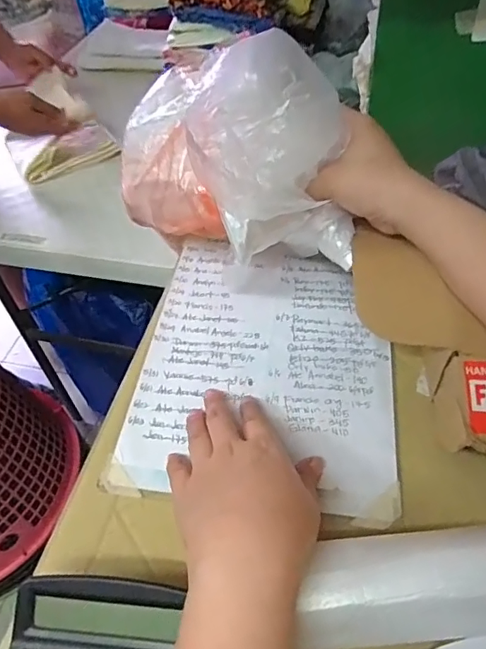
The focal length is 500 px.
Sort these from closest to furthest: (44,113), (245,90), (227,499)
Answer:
(227,499) → (245,90) → (44,113)

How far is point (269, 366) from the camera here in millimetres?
442

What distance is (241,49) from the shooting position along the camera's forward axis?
1.142 feet

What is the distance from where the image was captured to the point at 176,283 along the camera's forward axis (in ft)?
1.695

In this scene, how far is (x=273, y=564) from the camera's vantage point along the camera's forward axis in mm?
248

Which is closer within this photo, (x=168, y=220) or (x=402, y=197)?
(x=402, y=197)

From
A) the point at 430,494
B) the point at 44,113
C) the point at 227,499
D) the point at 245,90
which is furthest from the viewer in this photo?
the point at 44,113

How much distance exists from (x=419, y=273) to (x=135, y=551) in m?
0.294

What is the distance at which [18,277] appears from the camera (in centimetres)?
116.6

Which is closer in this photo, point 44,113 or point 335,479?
point 335,479

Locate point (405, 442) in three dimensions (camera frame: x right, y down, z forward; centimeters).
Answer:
(12.5, 9.1, 38.7)

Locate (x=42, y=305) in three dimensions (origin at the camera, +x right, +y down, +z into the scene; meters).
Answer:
(-0.452, -0.042, 1.130)

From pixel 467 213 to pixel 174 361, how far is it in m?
0.265

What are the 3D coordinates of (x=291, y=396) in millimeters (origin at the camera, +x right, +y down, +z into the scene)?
(41, 61, 421)

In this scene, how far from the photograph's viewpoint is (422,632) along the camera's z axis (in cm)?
28.3

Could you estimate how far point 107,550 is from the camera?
0.349 m

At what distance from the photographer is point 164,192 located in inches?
15.91

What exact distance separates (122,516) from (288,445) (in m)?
0.134

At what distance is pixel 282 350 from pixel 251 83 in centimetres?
22.2

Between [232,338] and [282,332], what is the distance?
47mm

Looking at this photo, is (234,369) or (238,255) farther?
(234,369)

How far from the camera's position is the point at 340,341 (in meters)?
0.455

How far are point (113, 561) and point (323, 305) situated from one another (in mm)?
284
